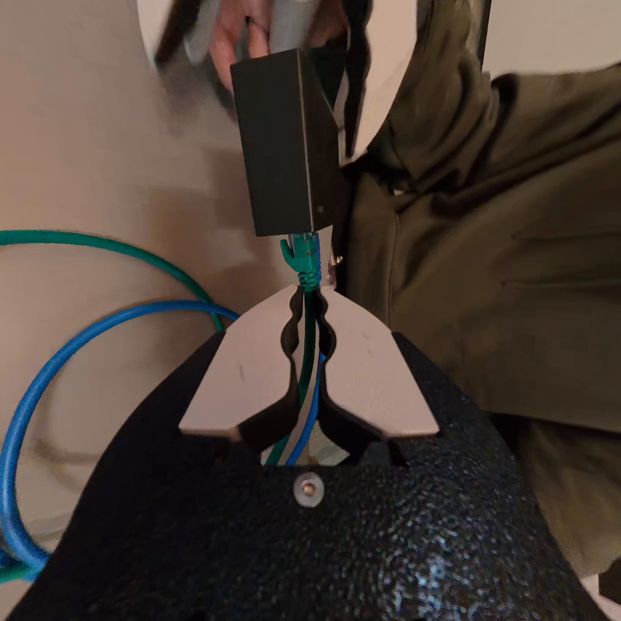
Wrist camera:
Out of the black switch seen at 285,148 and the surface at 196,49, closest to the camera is the black switch seen at 285,148.
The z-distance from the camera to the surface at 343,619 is 36 millimeters.
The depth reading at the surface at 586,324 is 265 millimeters.
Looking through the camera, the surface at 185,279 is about 181 millimeters away.
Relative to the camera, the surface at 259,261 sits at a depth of 228 millimeters.
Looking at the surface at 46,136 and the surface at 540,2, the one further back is the surface at 540,2.
